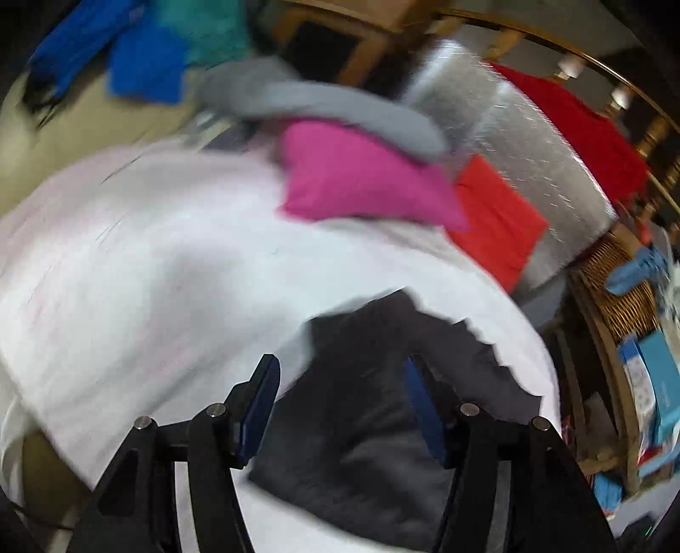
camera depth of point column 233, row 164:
41.8 centimeters
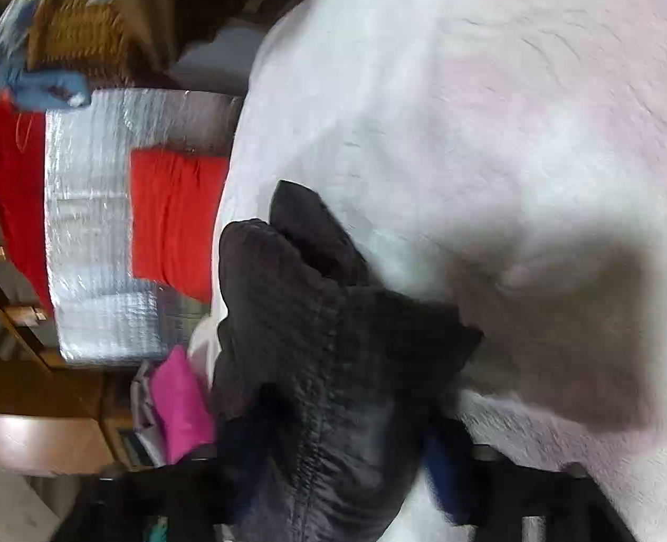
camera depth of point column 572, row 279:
7.7 centimeters
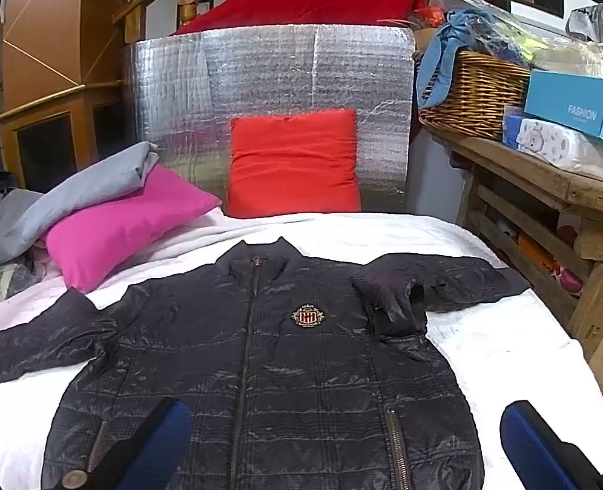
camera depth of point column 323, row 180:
109.3 centimeters
